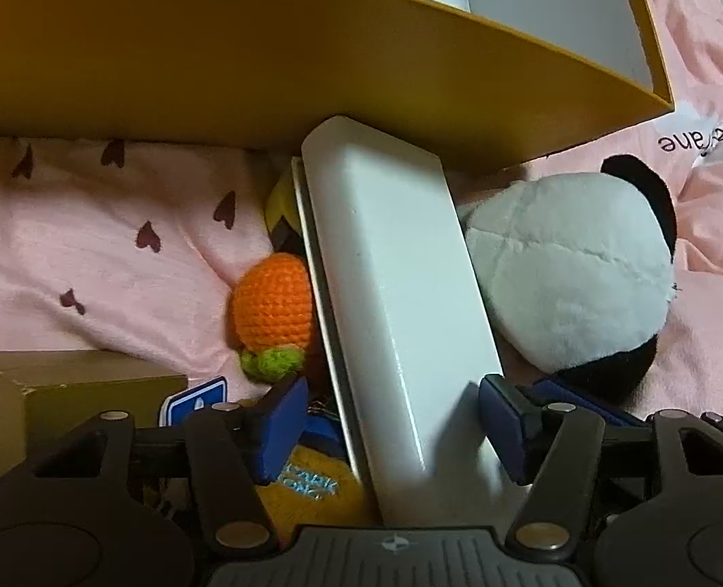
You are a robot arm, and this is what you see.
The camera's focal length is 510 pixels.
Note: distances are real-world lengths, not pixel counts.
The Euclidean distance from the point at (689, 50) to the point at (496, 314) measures 46.8 cm.
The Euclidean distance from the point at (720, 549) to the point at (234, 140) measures 18.6 cm.
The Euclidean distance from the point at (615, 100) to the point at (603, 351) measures 9.0 cm.
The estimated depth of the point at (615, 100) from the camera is 15.6 cm.
